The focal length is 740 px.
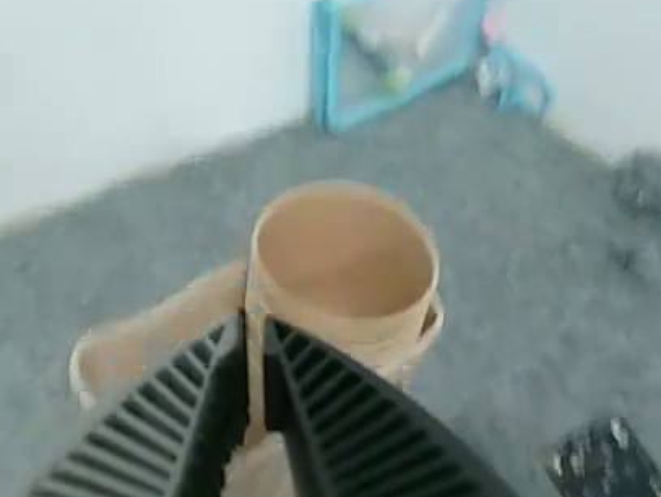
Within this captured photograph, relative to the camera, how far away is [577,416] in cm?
47.8

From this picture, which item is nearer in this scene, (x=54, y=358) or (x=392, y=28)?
(x=54, y=358)

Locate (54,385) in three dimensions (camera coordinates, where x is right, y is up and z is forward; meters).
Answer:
(-0.168, -0.083, 0.454)

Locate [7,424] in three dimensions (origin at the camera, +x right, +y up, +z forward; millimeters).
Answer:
(-188, -102, 433)

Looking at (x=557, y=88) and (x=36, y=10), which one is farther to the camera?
(x=557, y=88)

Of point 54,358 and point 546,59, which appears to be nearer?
point 54,358

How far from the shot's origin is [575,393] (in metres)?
0.489

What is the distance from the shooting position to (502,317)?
524 millimetres

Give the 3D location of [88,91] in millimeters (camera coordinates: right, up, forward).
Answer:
(-175, 113, 526)

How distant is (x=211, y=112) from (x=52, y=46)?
15.8 cm

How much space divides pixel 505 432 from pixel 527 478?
2.9 centimetres

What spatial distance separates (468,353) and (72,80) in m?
0.332

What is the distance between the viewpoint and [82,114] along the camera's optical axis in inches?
21.10

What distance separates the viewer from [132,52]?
0.529m

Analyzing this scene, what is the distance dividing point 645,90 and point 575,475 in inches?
14.39

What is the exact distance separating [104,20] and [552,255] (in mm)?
371

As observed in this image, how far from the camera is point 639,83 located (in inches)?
25.48

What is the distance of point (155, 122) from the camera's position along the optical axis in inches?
22.98

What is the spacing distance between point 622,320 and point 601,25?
0.280m

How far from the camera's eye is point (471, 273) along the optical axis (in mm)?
548

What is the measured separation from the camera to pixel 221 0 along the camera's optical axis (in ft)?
1.803
